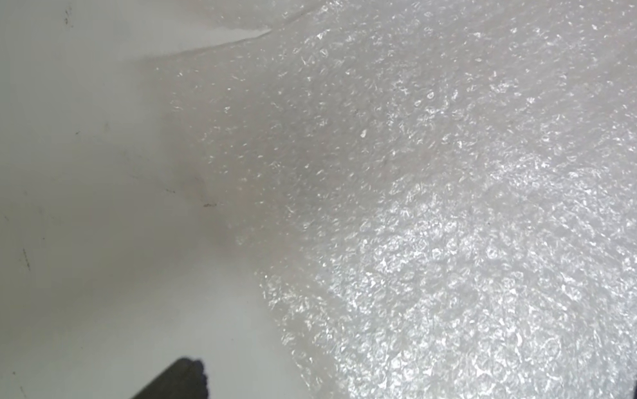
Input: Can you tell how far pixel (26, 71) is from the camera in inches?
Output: Around 11.3 inches.
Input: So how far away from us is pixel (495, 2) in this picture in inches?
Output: Around 10.8 inches.
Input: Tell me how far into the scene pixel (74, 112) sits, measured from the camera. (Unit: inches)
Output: Around 11.2 inches.
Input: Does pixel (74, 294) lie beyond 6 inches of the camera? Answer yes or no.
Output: Yes.
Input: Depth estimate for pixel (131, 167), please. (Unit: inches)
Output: Around 11.0 inches.
